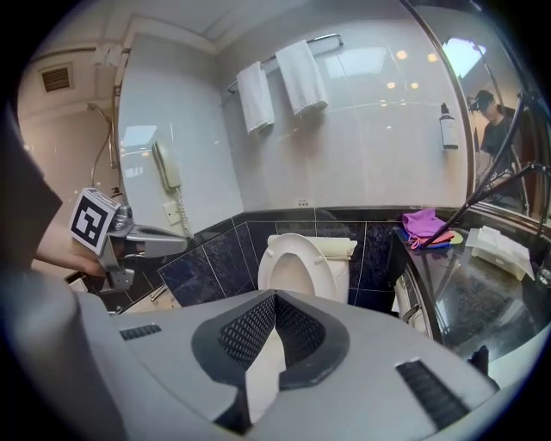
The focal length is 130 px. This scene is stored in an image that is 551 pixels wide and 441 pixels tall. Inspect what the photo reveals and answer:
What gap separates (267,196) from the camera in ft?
2.323

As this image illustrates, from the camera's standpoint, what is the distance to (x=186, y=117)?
18.16 inches

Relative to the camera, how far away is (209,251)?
2.070 ft

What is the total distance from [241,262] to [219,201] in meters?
0.411

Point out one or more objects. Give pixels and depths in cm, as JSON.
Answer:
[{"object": "seat", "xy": [293, 263], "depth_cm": 51.7}]

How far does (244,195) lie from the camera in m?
0.788

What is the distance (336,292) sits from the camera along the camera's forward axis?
42.5 centimetres

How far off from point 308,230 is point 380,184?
0.390 metres

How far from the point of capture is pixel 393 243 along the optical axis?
1.498 ft

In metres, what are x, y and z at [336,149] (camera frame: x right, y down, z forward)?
(0.243, -0.305, 0.457)

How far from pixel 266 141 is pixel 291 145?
0.139 meters

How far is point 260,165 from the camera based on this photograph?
656mm

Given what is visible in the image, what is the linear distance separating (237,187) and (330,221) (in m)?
0.583

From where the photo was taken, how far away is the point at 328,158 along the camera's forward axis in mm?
486

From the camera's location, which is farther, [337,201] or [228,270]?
[228,270]

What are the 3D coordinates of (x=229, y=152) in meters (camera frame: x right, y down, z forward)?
(-0.287, -0.446, 0.713)

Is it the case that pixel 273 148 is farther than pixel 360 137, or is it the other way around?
pixel 273 148

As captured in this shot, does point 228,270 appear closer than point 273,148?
No
